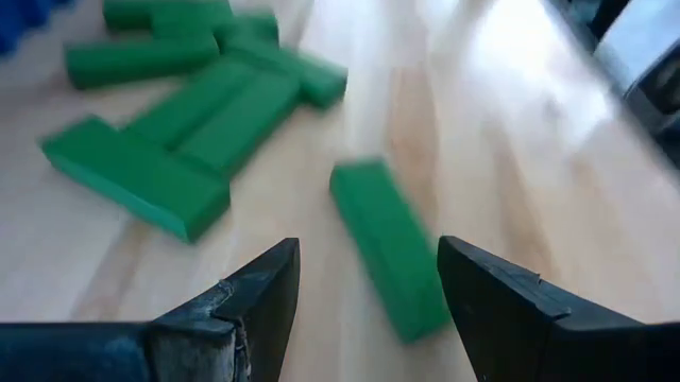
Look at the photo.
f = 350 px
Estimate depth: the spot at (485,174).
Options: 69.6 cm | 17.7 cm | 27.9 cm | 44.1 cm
17.7 cm
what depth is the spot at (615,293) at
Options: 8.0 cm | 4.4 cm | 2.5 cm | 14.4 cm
14.4 cm
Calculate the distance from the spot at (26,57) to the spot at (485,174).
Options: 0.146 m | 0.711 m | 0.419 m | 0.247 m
0.247 m
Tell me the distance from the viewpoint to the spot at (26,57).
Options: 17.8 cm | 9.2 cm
17.8 cm
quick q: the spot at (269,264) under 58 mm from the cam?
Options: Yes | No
No
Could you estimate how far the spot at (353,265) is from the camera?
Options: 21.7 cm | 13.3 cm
13.3 cm
